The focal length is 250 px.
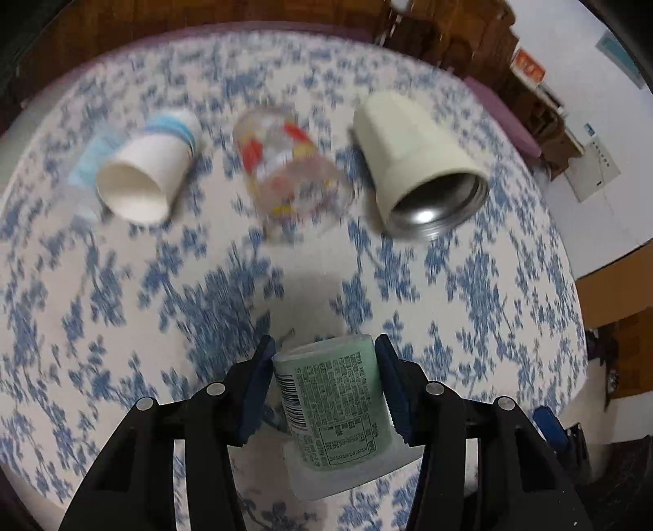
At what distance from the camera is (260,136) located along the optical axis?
0.15m

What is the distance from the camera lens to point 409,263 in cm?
20.6

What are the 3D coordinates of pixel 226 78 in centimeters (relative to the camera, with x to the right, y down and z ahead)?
(-13.9, -27.8, 24.6)

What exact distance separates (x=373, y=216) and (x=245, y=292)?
125 mm

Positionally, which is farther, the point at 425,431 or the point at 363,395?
the point at 363,395

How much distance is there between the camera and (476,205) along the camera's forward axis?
0.18 meters

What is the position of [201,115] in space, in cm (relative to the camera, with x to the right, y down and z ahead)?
(-14.1, -18.2, 21.3)

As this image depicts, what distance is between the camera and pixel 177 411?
6.5 cm

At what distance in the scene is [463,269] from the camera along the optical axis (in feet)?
0.72

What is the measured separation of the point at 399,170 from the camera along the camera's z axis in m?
0.15

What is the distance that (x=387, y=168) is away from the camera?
163 millimetres

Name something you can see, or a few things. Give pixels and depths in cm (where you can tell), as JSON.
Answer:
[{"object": "green cup", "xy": [335, 404], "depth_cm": 8.9}, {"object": "bench", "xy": [500, 116], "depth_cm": 66.7}, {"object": "white paper cup", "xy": [143, 180]}, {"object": "clear glass", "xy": [286, 168]}, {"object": "cream steel-lined cup", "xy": [416, 159], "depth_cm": 14.5}]

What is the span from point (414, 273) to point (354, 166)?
118 millimetres

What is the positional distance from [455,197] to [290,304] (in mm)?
170

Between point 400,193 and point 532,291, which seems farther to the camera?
point 532,291

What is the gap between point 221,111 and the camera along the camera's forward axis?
0.22 meters

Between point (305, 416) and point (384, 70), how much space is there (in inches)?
20.96

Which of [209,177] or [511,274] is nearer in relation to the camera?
[209,177]
